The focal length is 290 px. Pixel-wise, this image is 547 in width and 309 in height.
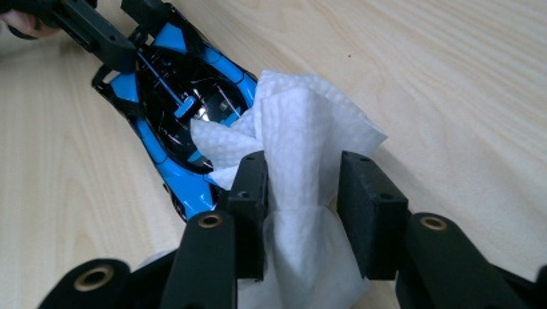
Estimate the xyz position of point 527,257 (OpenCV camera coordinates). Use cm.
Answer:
(8.9, 3.6, 10.1)

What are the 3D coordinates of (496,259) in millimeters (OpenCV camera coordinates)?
(80, 38, 103)

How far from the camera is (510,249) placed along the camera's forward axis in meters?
0.10

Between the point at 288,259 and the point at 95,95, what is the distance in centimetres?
20.8

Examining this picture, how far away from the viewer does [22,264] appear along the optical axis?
15.7 cm

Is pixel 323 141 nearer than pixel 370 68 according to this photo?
Yes

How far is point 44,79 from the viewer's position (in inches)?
9.74

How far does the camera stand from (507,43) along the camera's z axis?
0.476 ft

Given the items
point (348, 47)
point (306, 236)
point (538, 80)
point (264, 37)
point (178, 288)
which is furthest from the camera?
point (264, 37)

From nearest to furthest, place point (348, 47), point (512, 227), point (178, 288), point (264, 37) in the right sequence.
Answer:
point (178, 288)
point (512, 227)
point (348, 47)
point (264, 37)

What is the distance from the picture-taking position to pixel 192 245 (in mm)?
60

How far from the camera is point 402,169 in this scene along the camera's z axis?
0.419ft

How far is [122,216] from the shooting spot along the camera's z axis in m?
0.15

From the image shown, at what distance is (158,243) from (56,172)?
9.9 centimetres

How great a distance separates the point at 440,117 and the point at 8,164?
274 millimetres

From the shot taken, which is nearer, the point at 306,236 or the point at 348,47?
the point at 306,236

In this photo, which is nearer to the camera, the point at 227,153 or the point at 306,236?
the point at 306,236

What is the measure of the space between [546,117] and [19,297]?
0.26 m

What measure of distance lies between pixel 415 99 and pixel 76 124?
22.0 centimetres

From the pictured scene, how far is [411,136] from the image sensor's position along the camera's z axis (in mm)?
134

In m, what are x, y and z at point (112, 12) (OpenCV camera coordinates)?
(-0.153, -0.135, 0.274)

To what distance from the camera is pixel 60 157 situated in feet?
0.63

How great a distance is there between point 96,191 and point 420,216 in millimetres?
171
